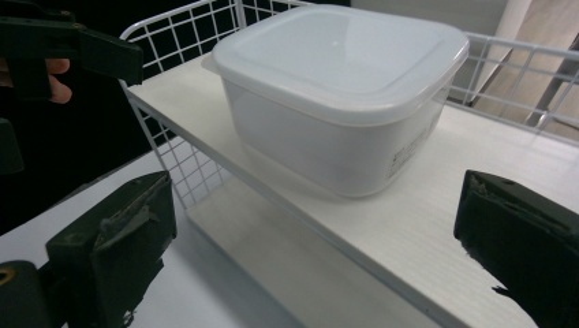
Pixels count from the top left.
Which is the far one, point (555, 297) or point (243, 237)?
Point (243, 237).
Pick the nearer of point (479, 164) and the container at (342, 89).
The container at (342, 89).
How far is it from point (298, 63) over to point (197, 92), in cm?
14.4 centimeters.
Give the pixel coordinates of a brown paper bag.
No brown paper bag in this image.
